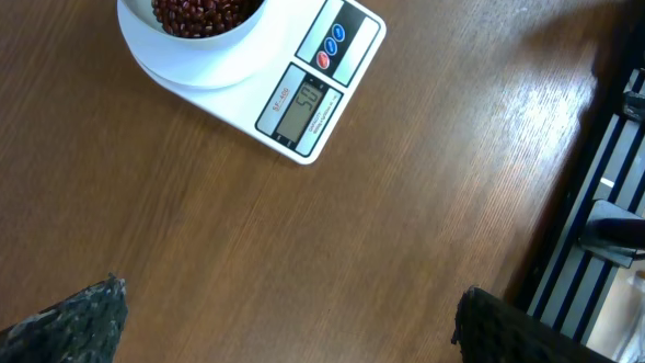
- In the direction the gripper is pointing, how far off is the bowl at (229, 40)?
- I'd say 0.22 meters.
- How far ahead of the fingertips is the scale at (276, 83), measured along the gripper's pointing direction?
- About 0.25 meters along the axis.
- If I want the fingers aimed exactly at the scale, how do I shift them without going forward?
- The move is 0.02 meters to the left and 0.01 meters up.
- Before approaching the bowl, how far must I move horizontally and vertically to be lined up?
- Needs 0.05 meters to the left and 0.05 meters up to point at the bowl.
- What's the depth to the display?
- About 0.32 meters from the camera.
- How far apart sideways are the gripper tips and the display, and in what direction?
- 0.01 meters to the right to line up with the display.
